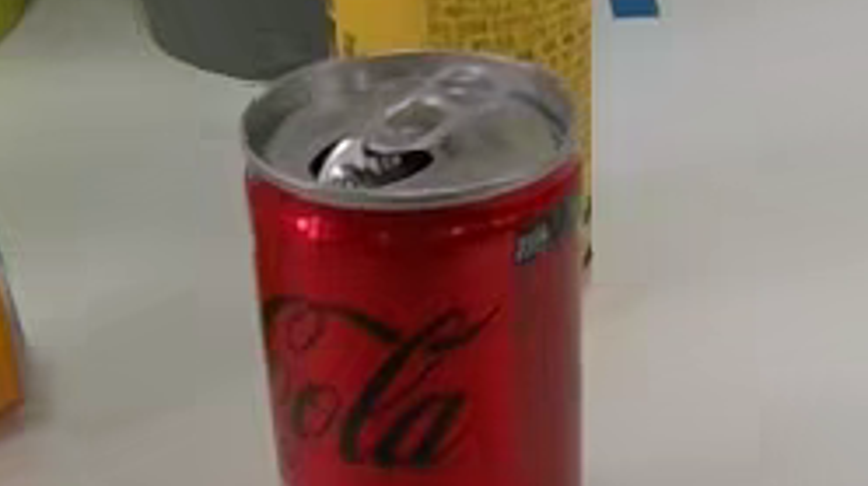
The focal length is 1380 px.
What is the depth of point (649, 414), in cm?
31.0
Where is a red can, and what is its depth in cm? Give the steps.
Pixel: (418, 382)
Endpoints: (272, 389), (580, 376)
Size in pixels = √((580 − 272)² + (389 − 376)²) = 308 px
True size ≈ 4.9 cm
Depth = focal length × true size ÷ size in pixels = 1380 × 4.9 ÷ 308 = 22.0 cm
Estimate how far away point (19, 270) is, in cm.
37.6
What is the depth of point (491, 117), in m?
0.211
